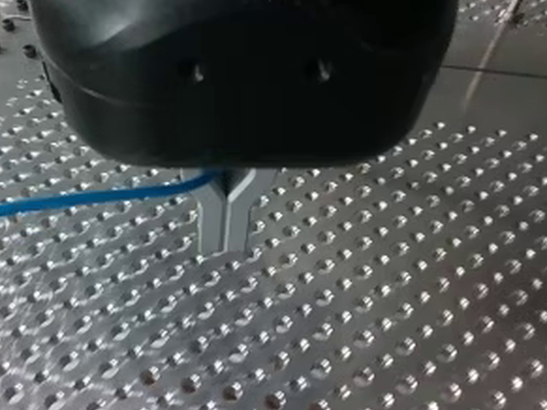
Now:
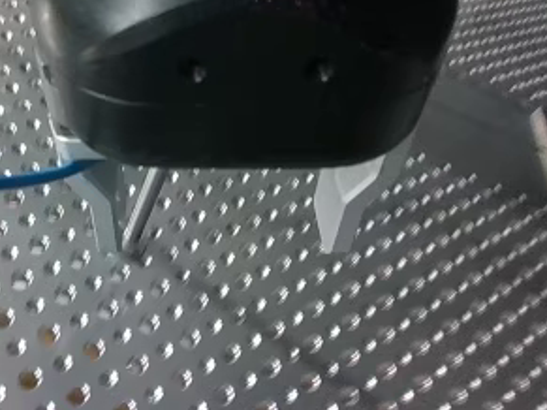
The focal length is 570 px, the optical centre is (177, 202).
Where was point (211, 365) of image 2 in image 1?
out of view
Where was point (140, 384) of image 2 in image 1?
out of view
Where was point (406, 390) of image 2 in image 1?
out of view
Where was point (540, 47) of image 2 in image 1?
out of view
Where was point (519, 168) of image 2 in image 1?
out of view
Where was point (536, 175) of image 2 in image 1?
out of view
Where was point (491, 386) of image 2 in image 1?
out of view
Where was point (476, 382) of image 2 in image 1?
out of view
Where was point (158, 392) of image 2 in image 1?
out of view
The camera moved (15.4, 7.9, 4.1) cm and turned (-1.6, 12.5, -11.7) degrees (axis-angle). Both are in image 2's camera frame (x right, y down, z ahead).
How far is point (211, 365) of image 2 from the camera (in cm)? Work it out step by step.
In image 1: out of view, so can't triangulate
Depth ≈ 25.3 cm
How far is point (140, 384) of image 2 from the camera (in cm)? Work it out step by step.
In image 1: out of view, so can't triangulate
Depth ≈ 24.0 cm
